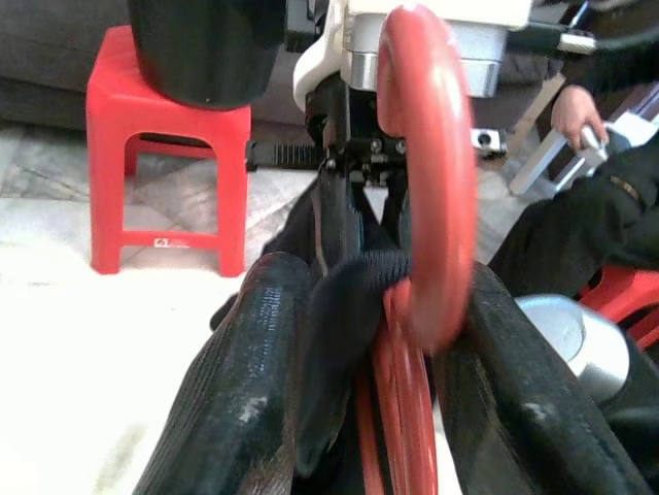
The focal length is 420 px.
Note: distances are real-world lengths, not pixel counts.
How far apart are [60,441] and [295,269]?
32.01 inches

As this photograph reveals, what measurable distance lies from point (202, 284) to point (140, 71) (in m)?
0.458

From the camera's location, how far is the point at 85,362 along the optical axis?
0.777m

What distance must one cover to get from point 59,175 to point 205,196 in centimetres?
34.4

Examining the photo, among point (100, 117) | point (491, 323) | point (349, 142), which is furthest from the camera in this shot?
point (100, 117)

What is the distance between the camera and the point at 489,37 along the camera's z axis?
0.340ft

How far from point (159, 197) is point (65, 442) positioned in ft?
1.946

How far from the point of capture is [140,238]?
2.815ft

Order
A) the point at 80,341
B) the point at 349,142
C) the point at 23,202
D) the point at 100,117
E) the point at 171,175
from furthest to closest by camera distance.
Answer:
the point at 171,175 > the point at 23,202 > the point at 80,341 > the point at 100,117 > the point at 349,142

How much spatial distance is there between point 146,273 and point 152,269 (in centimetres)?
1.6

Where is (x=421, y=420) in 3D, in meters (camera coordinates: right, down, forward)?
(0.022, 0.041, 0.099)

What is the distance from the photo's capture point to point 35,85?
2.999 feet

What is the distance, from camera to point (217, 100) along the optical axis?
0.692 metres

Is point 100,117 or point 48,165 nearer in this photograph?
point 100,117

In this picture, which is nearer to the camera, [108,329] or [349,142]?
[349,142]

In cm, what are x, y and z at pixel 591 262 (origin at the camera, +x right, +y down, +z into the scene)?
(49.7, 2.7, 78.9)

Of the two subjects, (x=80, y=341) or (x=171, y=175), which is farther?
(x=171, y=175)

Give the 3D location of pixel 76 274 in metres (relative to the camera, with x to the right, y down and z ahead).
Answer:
(-0.536, 0.056, 0.869)

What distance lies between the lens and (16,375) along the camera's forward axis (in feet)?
2.365

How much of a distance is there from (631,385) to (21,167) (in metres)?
1.213

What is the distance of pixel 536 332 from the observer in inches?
2.54

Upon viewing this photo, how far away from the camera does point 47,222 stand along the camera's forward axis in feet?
3.013

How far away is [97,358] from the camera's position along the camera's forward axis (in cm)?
78.8
